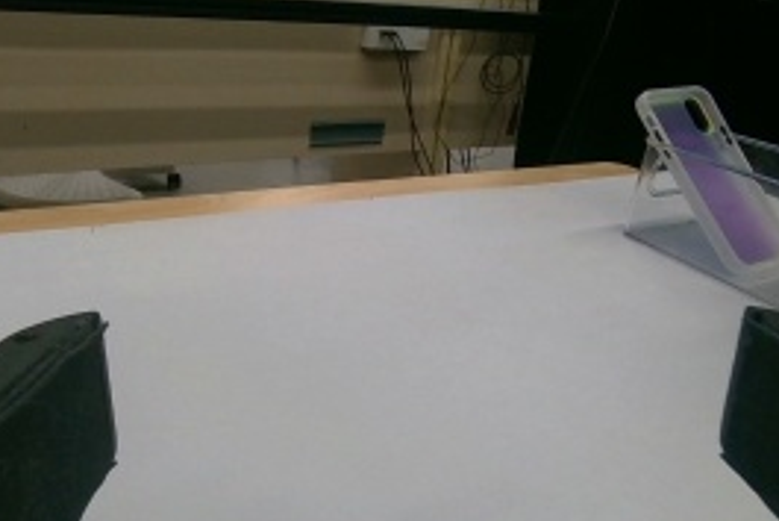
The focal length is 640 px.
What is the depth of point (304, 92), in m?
1.530
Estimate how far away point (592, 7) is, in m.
1.281
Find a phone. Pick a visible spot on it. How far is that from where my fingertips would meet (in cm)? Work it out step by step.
Where the fingertips would meet: at (404, 336), depth ≈ 11.4 cm
Phone: at (686, 125), depth ≈ 46.4 cm
Forward = object depth − fingertip depth = 46.4 − 11.4 = 35.0 cm
Right of the fingertips ≈ 23.6 cm
Down from the fingertips ≈ -13.1 cm
Total distance = √(forward² + right² + down²) = √(35.0² + 23.6² + (-13.1)²) = 44.2 cm
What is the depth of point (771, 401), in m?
0.082
